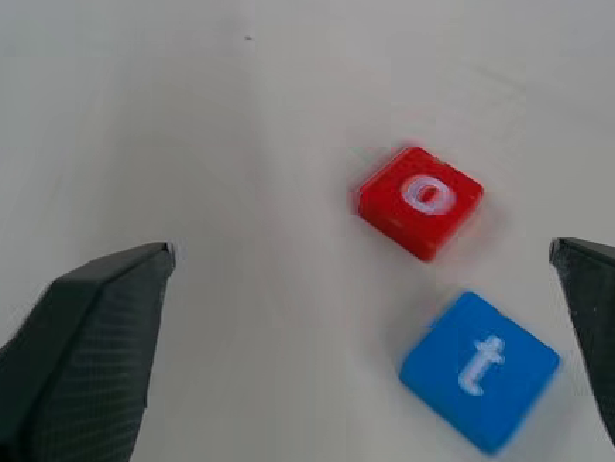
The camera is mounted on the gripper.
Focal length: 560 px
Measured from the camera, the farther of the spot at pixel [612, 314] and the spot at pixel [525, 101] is the spot at pixel [525, 101].
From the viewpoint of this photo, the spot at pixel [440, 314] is 168 mm away.
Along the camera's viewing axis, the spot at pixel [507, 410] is 137 mm out.
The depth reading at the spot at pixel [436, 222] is 171 mm.
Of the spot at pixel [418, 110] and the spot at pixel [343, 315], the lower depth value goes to the spot at pixel [343, 315].
